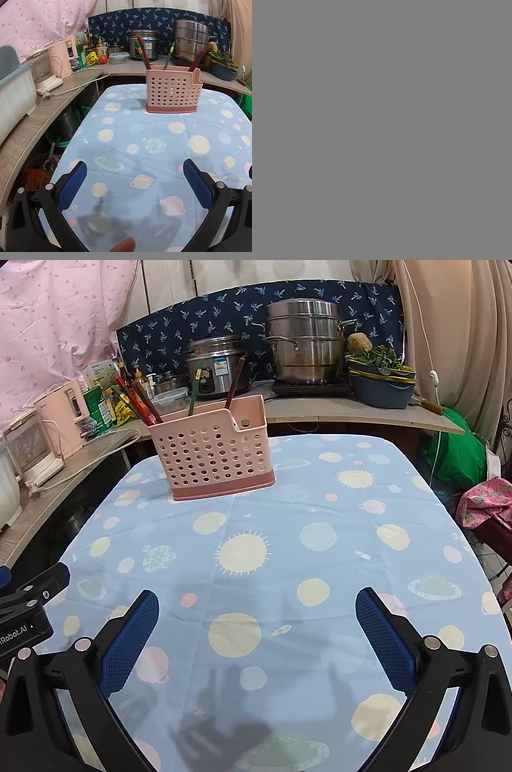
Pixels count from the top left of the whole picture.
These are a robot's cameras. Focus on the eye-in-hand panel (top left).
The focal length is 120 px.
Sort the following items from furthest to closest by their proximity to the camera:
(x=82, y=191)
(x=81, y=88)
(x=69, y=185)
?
(x=81, y=88) → (x=82, y=191) → (x=69, y=185)

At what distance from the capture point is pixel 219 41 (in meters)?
0.626

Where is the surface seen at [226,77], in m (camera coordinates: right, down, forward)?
(0.678, -0.334, 0.548)

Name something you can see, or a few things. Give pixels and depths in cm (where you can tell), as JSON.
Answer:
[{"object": "blue planet-print cloth", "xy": [153, 135], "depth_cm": 31.2}, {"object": "pink perforated utensil holder", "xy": [172, 91], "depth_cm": 32.9}, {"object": "white dish rack", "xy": [1, 108]}, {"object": "rice cooker", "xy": [145, 44]}, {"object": "glass kettle", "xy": [42, 68]}]

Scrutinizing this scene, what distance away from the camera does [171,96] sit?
34.6 centimetres

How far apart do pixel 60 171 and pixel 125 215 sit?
7.35 inches

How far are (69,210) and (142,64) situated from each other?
2.790ft

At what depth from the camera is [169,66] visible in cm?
33.4

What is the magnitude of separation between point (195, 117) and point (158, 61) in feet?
2.254

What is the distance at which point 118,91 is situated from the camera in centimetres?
53.8

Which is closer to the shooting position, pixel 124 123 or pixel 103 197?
pixel 103 197

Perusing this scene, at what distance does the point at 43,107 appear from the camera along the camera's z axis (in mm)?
365

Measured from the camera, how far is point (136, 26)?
83.5 centimetres

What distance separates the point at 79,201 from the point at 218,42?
140.6 cm

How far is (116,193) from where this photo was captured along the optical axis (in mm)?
209

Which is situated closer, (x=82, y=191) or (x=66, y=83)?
(x=82, y=191)

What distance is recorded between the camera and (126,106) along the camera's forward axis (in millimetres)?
432

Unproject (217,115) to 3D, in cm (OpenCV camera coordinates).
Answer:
(33.6, -3.8, 34.2)
